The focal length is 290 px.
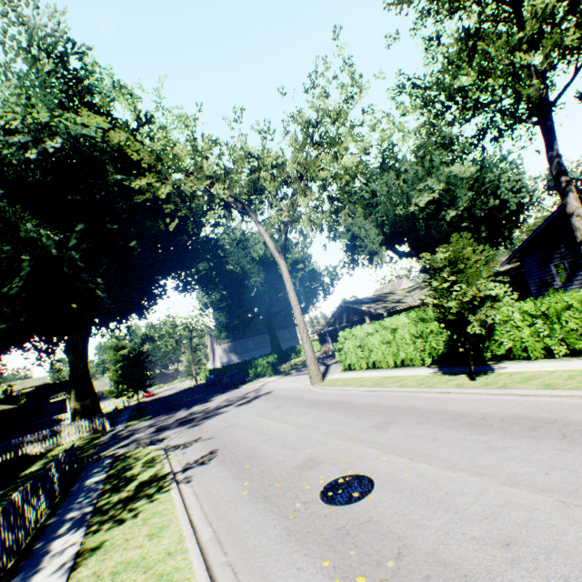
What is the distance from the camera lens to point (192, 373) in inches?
3081

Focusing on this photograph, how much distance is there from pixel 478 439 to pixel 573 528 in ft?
9.45

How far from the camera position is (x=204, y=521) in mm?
6203

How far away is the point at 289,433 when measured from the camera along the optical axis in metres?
10.6

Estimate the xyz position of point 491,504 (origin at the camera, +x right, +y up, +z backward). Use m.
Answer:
(3.03, -3.22, -4.39)

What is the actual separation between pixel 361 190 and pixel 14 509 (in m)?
41.0

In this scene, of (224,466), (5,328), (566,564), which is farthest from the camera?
(5,328)

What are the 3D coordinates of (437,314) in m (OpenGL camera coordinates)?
(5.39, -0.85, -10.69)

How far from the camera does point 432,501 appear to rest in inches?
190

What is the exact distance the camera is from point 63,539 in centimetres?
691

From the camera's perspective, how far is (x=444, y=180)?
30609mm

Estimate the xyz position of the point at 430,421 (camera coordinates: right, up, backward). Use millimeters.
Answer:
(3897, -3644, -8125)

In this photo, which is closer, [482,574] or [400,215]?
[482,574]

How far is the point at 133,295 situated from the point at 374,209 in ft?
99.4

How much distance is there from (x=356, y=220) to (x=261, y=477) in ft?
116

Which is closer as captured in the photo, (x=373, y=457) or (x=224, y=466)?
(x=373, y=457)

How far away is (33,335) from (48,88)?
17.0 m

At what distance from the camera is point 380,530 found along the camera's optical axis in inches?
177

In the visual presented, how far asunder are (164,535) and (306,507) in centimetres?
295

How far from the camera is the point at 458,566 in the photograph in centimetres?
352

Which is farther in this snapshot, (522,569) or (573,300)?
(573,300)

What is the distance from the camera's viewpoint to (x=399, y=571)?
369cm

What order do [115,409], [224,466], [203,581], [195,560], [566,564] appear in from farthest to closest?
[115,409], [224,466], [195,560], [203,581], [566,564]
